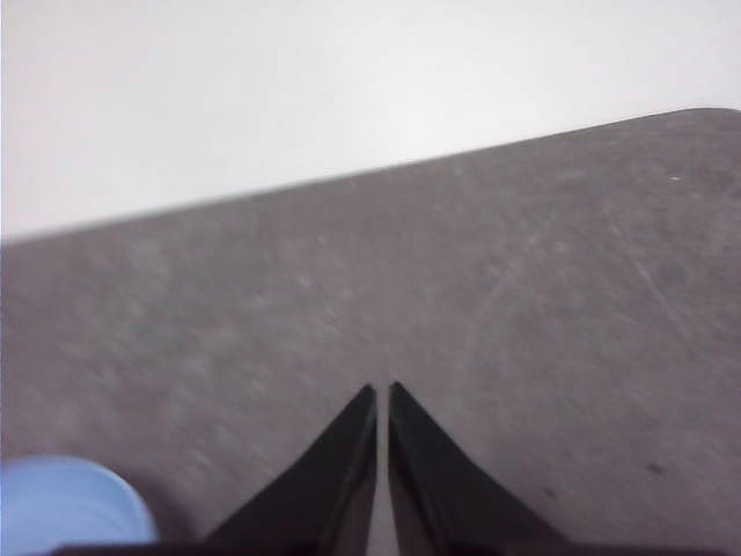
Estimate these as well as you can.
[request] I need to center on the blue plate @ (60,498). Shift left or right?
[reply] left
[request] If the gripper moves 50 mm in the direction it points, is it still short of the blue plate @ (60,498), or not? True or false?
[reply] True.
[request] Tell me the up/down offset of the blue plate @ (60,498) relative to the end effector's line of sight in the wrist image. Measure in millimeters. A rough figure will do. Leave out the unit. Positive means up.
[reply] -141
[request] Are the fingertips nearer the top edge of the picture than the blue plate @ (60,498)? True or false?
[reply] True.
